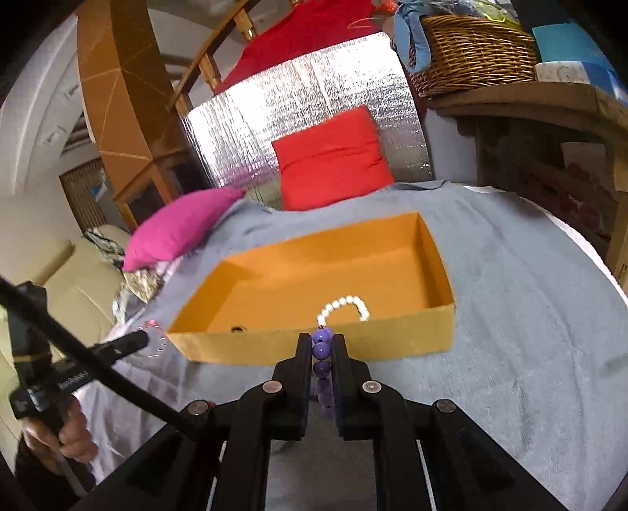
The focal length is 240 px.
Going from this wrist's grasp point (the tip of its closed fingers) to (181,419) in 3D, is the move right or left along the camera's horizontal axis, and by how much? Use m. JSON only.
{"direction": "left", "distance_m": 0.043}

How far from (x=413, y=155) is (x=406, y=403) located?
1.002 meters

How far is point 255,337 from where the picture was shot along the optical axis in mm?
239

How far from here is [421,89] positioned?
514 mm

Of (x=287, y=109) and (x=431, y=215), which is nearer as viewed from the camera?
(x=431, y=215)

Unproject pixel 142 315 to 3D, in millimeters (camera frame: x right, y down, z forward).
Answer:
(-489, 108, 536)

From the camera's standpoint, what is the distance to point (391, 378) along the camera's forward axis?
0.206 m

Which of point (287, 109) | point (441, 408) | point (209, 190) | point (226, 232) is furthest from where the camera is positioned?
point (287, 109)

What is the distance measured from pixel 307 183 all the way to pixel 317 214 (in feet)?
0.746

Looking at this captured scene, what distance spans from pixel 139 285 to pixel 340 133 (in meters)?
0.911

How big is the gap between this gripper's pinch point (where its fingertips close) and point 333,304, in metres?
0.173

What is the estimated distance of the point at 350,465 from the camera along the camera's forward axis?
14.9cm

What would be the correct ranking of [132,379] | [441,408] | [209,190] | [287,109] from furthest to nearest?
[287,109] → [209,190] → [132,379] → [441,408]

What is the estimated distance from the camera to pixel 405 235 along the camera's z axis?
0.349m

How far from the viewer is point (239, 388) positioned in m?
0.254

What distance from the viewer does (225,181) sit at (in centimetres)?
103.0

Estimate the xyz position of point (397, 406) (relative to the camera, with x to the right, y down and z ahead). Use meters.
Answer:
(0.026, 0.043, 0.069)

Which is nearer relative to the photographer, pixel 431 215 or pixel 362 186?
pixel 431 215

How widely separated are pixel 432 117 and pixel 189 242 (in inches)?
39.17

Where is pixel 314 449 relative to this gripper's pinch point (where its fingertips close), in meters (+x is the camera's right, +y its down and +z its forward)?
(-0.005, 0.113, 0.041)

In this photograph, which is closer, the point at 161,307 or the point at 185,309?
the point at 185,309

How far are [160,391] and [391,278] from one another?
392 mm

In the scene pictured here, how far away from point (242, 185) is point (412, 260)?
37.53 inches

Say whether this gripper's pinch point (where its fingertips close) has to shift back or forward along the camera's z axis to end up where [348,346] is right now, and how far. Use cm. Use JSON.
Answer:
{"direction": "forward", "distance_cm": 9.0}

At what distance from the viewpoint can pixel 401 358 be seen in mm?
219

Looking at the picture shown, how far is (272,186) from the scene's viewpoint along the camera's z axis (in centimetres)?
103.7

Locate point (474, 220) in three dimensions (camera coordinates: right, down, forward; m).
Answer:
(0.273, -0.098, 0.349)
